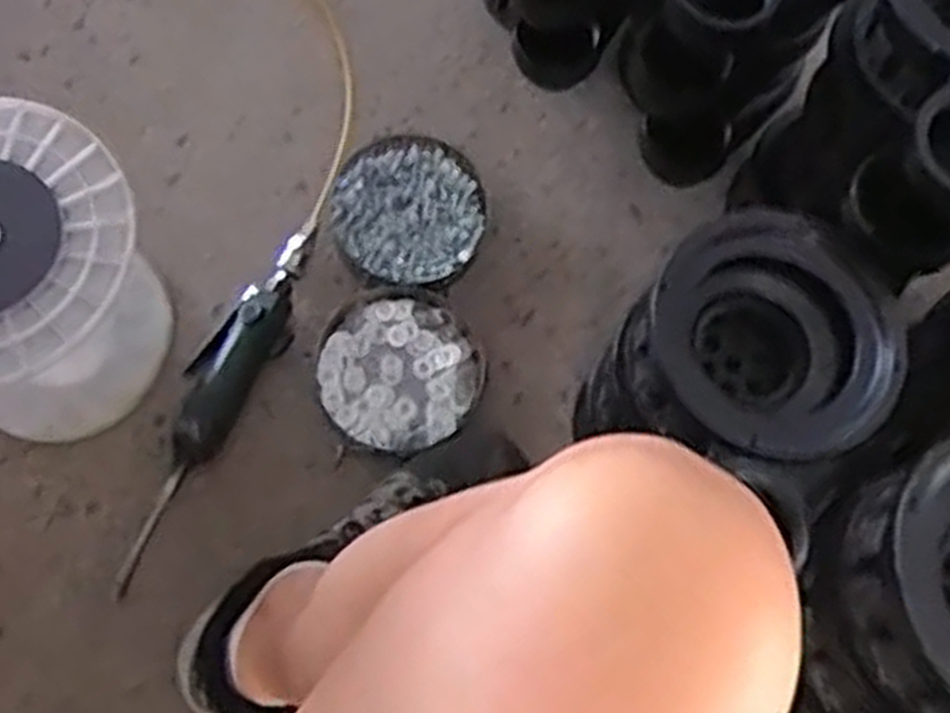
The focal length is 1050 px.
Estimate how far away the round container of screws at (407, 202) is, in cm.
89.8
